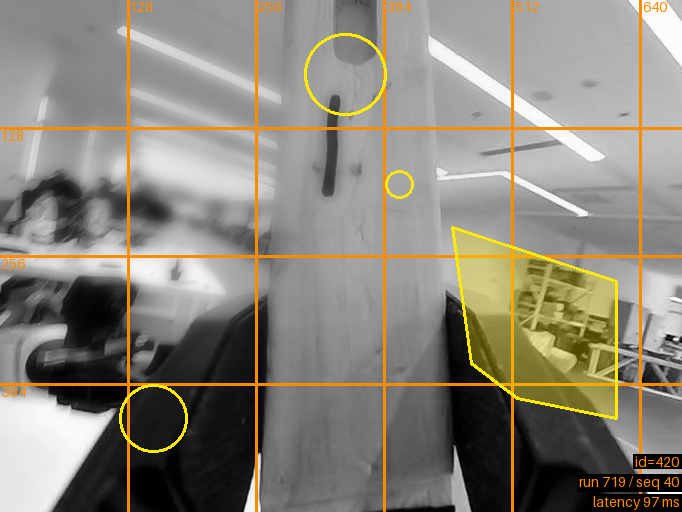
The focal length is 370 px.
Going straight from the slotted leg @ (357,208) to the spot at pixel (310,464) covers 5.7 centimetres.
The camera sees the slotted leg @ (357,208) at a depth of 8.7 centimetres.
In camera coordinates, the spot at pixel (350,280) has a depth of 8.1 centimetres.
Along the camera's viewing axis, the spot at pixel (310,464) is 7.3 centimetres out.
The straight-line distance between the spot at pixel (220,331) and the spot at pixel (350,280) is 2.9 centimetres.
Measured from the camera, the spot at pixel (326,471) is 7.2 centimetres away.
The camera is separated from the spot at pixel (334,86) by 9.0 centimetres.
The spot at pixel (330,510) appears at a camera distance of 6.9 centimetres.
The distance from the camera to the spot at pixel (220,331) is 6.5 centimetres.
